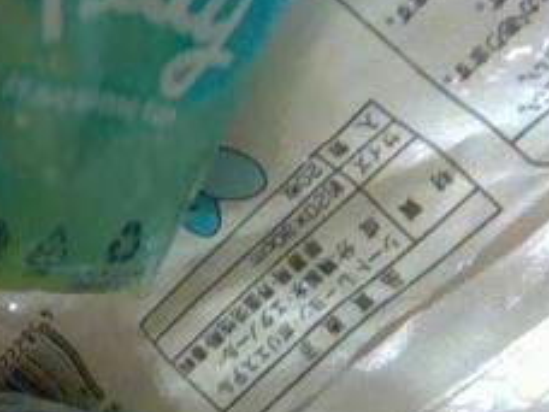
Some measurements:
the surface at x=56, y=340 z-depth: 9.5 centimetres.
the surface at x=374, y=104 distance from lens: 9.5 centimetres.
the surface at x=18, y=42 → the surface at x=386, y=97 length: 4.6 centimetres.
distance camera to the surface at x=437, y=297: 9.6 centimetres.
